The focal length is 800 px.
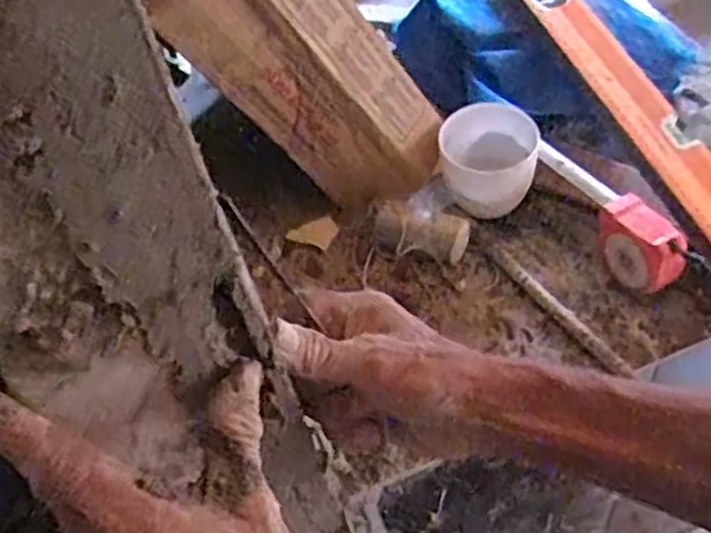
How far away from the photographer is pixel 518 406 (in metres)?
0.394

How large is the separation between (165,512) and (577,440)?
0.689 ft

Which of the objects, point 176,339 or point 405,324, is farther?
point 405,324

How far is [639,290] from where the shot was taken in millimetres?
711

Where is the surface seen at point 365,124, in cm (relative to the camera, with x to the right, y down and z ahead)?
(1.0, -12.9, 73.1)

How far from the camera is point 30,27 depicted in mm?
210

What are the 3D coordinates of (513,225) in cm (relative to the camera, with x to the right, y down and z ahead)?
(16.1, -4.2, 80.5)

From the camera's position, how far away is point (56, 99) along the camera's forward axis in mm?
226

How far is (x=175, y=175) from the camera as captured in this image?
0.260 metres

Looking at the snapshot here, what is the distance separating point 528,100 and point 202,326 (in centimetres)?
61.3

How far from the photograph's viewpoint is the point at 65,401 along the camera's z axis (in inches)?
12.74

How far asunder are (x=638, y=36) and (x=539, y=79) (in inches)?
5.17

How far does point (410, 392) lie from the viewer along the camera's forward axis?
39.1cm

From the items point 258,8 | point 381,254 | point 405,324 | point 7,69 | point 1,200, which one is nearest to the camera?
point 7,69

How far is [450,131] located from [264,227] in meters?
0.210

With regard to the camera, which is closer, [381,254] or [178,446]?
[178,446]

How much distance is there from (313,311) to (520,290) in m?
0.355

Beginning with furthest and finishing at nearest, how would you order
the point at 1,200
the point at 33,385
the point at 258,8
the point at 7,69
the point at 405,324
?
the point at 258,8 → the point at 405,324 → the point at 33,385 → the point at 1,200 → the point at 7,69

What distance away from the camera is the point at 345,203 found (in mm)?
796

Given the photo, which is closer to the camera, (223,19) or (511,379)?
(511,379)

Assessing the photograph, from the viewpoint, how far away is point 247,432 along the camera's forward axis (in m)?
0.325

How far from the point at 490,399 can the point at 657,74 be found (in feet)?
2.037

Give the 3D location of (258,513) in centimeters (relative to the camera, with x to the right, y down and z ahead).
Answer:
(-3.7, 9.5, 30.8)
